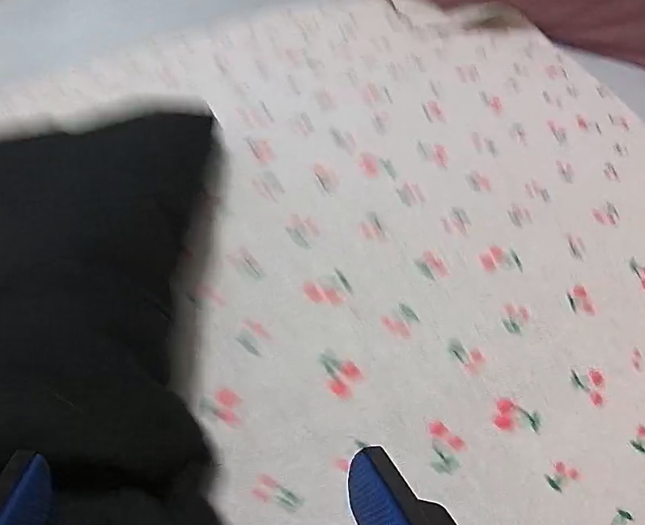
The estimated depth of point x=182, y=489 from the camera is 14 centimeters.
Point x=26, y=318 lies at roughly 15 centimeters from the camera.
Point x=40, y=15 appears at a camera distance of 61 centimeters.
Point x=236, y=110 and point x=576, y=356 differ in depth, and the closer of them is point x=576, y=356.
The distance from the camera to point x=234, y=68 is 36 centimeters.
